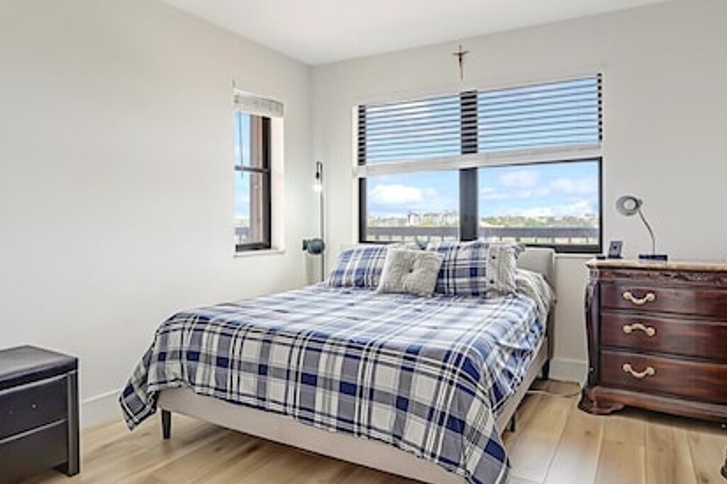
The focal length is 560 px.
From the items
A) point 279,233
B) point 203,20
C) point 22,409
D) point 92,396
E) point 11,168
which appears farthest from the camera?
point 279,233

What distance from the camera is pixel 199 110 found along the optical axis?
3.76 m

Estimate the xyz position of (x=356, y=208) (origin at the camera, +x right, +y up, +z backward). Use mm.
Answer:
(-85, 303, -4988)

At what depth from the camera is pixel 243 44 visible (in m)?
4.17

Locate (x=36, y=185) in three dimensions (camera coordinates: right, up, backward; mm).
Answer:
(-1698, 292, -2664)

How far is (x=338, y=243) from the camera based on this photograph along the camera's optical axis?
16.4 feet

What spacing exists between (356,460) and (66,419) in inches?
50.7

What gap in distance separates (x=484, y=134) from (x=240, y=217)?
2.02 m

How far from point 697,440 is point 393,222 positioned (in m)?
2.55

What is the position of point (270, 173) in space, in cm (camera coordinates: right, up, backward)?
(-81, 59, -468)

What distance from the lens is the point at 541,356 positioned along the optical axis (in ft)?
12.7

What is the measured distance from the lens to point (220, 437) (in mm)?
2930

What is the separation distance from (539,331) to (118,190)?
2.63 m

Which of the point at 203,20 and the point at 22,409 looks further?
the point at 203,20

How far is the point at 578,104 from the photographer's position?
4.21 m

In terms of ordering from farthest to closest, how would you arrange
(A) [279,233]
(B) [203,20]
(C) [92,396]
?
(A) [279,233]
(B) [203,20]
(C) [92,396]

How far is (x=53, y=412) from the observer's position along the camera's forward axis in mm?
2285

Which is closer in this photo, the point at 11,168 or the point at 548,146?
the point at 11,168

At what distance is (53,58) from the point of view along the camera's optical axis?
272cm

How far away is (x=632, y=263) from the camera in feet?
11.4

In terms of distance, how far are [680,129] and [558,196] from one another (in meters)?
0.83

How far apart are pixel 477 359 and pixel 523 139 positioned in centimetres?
255

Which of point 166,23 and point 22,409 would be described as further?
point 166,23
